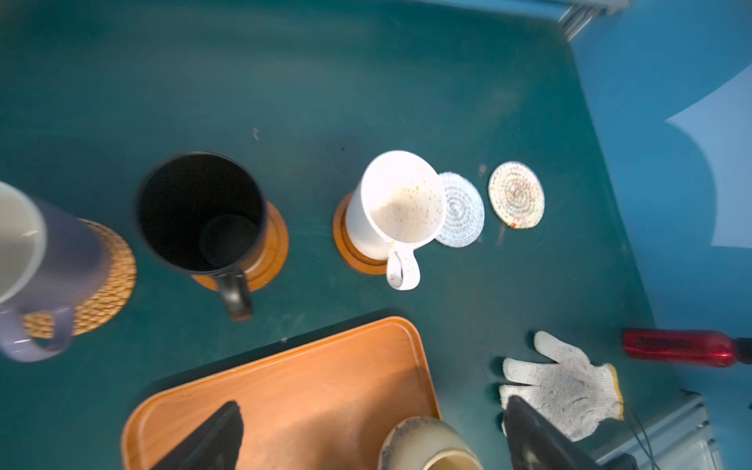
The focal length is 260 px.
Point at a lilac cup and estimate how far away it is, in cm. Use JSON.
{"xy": [61, 252], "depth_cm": 18.8}
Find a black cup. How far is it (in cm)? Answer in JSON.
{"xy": [204, 212], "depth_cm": 26.0}
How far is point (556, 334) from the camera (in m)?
0.41
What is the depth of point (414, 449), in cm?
25.7
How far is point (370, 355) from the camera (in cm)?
31.9
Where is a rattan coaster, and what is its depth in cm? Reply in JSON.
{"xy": [110, 280], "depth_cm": 25.5}
